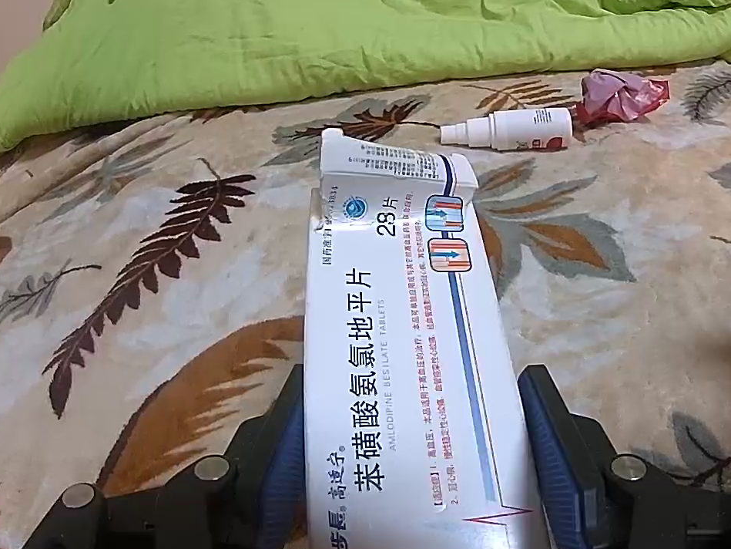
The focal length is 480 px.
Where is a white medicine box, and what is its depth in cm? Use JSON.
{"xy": [400, 325], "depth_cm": 11.5}
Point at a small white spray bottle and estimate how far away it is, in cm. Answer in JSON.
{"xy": [513, 127], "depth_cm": 32.9}
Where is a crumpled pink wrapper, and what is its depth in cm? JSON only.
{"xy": [619, 95], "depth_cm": 33.3}
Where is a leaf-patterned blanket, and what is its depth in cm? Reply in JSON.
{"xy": [115, 280], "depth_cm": 25.1}
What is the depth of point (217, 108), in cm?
48.2
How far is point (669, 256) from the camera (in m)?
0.235
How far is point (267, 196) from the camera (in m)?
0.321
